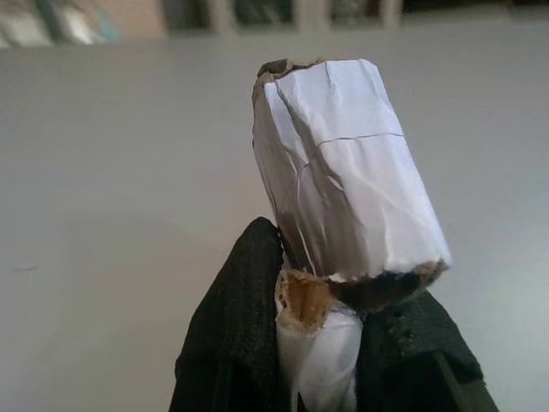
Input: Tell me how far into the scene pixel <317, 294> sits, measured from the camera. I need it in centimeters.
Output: 6.2 centimeters
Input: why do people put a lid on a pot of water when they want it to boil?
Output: the lid traps heat and steam, so the water boils faster.
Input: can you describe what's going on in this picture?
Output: dark gripper fingers are holding a hammer-shaped thing that looks homemade from cardboard wrapped in white paper. behind it is a plain pale grey surface, with some blurry shapes along the top edge.
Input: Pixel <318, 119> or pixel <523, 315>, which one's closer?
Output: pixel <318, 119>
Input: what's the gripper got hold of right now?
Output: the paper-wrapped handle of a hammer-shaped object
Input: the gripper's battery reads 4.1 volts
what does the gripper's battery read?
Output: 4.1 volts
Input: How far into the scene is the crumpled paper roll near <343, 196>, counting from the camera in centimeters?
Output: 6.1 centimeters
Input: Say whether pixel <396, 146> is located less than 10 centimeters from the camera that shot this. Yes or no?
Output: yes
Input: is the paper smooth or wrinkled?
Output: wrinkled
